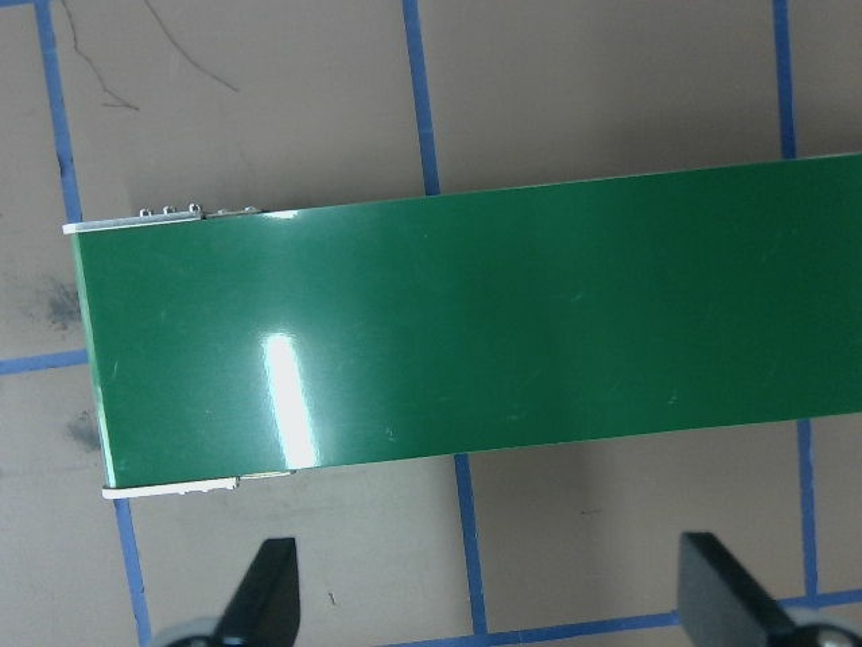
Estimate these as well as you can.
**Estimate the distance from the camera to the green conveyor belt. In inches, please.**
Approx. 14.3 inches

